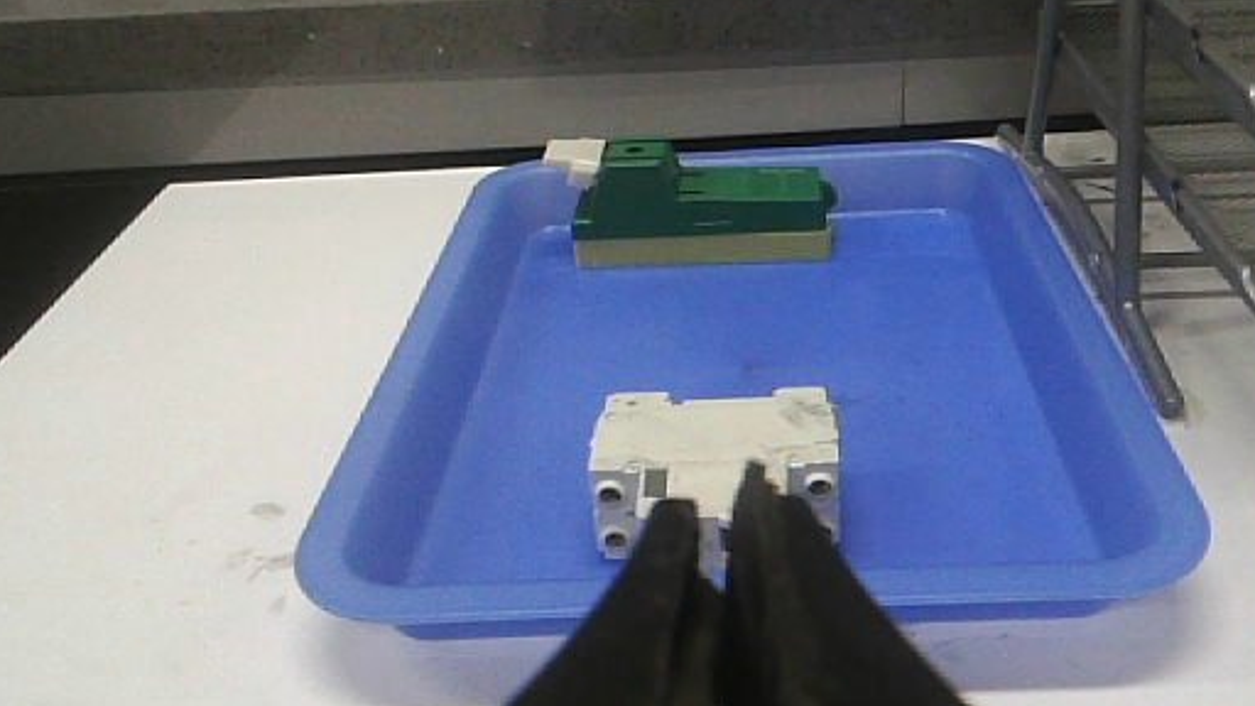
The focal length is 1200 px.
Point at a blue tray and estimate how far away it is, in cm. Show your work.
Position in the image: (439, 440)
Edges: (370, 398), (1135, 375)
Span in the image = √((1135 − 370)² + (398 − 375)²) = 765 px
Actual span ≈ 26.1 cm
Distance from the camera = focal length × actual span / span in the image = 1200 × 26.1 / 765 = 40.9 cm
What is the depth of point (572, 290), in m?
0.538
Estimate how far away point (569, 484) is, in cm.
41.2
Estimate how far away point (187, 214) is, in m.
0.638
